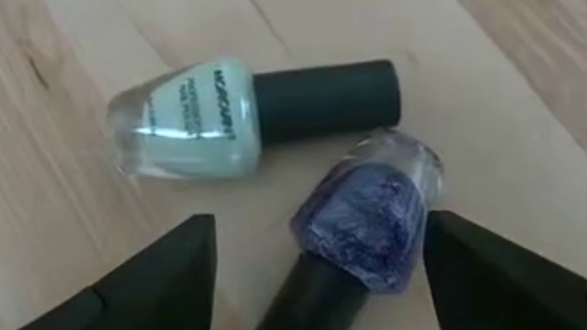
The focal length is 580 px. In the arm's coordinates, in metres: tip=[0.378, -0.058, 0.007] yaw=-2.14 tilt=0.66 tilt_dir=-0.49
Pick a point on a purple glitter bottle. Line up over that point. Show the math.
Purple glitter bottle: pixel (361, 218)
Spot straight below the gripper: (327, 238)
Gap right in the picture ≈ 0.007 m
Gap up in the picture ≈ 0.004 m
Picture right, in the arm's axes = (cos(yaw), sin(yaw)) = (cos(-2.14), sin(-2.14)) = (-0.539, -0.842)
Picture up, in the arm's axes = (-sin(yaw), cos(yaw)) = (0.842, -0.539)
Move = gap right * picture right + gap up * picture up = 0.007 * (-0.539, -0.842) + 0.004 * (0.842, -0.539) = (0.000, -0.008) m
Target = tip + move = (0.378, -0.058) + (0.000, -0.008) = (0.378, -0.066) m
Distance to move = sqrt(0.000^2 + (-0.008)^2) = 0.008 m
Lined up already (within 0.02 m)? 0.008 < 0.02, so yes
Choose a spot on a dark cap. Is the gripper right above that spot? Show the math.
Dark cap: pixel (325, 100)
Spot straight below the gripper: (327, 238)
Gap right in the picture ≈ 0.000 m
Gap up in the picture ≈ 0.030 m
Picture right, in the arm's axes = (cos(yaw), sin(yaw)) = (cos(-2.14), sin(-2.14)) = (-0.539, -0.842)
Picture up, in the arm's axes = (-sin(yaw), cos(yaw)) = (0.842, -0.539)
Move = gap right * picture right + gap up * picture up = 0.000 * (-0.539, -0.842) + 0.030 * (0.842, -0.539) = (0.025, -0.016) m
Target = tip + move = (0.378, -0.058) + (0.025, -0.016) = (0.403, -0.074) m
Distance to move = sqrt(0.025^2 + (-0.016)^2) = 0.030 m
Lined up (within 0.02 m)? 0.030 >= 0.02, so no
